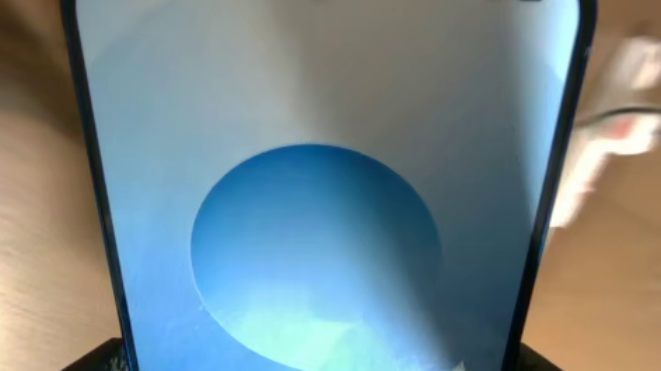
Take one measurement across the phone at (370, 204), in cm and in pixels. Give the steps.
Physical size ≈ 7.3 cm
Endpoints: (100, 204), (551, 204)
Size in the image = 551 - 100 = 451 px
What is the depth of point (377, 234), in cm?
7.6
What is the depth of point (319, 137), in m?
0.070
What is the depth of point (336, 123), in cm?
6.9
